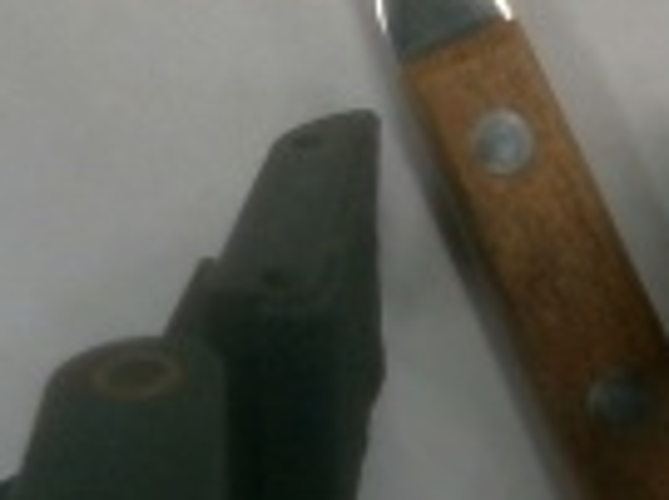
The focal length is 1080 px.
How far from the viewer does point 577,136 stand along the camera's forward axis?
113 millimetres

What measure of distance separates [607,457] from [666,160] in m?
0.032

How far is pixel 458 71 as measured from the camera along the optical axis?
0.102 meters

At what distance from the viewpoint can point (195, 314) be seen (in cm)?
7.6

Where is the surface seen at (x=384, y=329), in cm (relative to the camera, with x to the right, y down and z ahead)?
(0.5, 0.8, 11.2)

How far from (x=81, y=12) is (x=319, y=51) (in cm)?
2.7

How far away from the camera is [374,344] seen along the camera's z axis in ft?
0.313

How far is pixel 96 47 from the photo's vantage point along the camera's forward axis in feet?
0.394

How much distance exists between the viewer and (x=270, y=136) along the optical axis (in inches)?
4.65

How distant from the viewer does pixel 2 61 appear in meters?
0.122

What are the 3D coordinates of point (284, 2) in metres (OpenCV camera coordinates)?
(-0.005, -0.027, 0.117)

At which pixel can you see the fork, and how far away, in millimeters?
(517, 180), 102 millimeters

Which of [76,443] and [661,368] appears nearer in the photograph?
[76,443]

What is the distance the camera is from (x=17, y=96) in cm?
12.2
